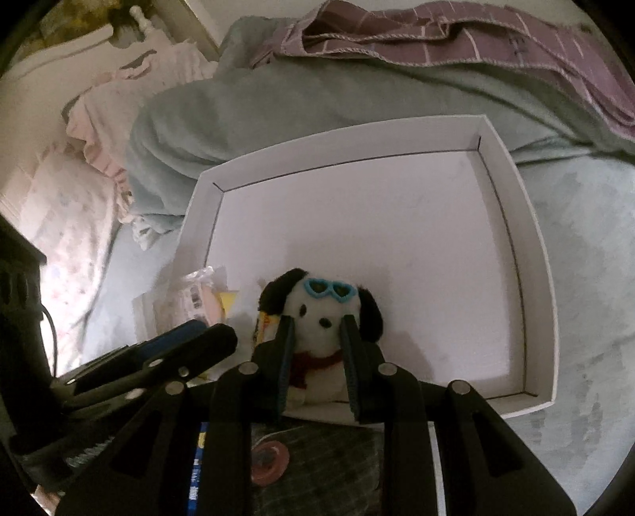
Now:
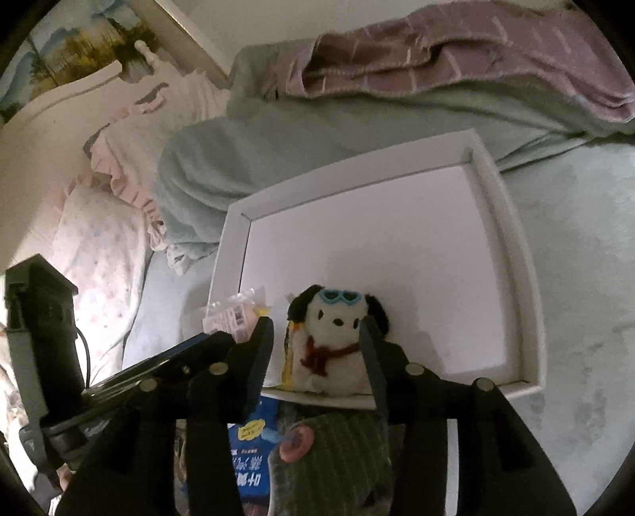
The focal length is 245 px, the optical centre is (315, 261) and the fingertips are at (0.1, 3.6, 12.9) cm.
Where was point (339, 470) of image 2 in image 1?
[321, 498]
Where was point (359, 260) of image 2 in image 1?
[347, 245]
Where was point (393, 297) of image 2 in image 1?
[387, 292]
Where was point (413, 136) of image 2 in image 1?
[419, 112]
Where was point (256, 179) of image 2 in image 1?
[235, 144]
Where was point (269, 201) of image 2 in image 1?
[246, 171]
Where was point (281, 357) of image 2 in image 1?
[246, 354]
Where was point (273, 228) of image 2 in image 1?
[249, 202]
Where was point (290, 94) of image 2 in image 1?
[285, 53]
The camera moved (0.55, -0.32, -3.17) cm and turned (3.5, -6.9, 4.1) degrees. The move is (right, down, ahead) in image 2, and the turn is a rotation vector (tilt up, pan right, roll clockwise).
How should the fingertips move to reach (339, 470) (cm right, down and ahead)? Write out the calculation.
Same point in image 1: (321, 498)
Lens distortion: too large to triangulate
Depth: about 8.6 cm
Right of the camera: about 1.2 cm
Down from the camera: about 10.1 cm
From the fingertips = (right, down, depth) - fingertips = (1.2, 10.1, 8.6) - (0.1, 3.6, 12.9) = (1.1, 6.5, -4.3) cm
Would closing now pinch that exact spot? no
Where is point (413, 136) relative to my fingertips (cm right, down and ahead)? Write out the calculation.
Same point in image 1: (419, 112)
Lens distortion: too large to triangulate
Depth: about 17.6 cm
Right of the camera: about 8.3 cm
Down from the camera: about -10.7 cm
From the fingertips = (right, down, depth) - fingertips = (8.3, -10.7, 17.6) - (0.1, 3.6, 12.9) = (8.2, -14.3, 4.7) cm
Would closing now pinch that exact spot? no
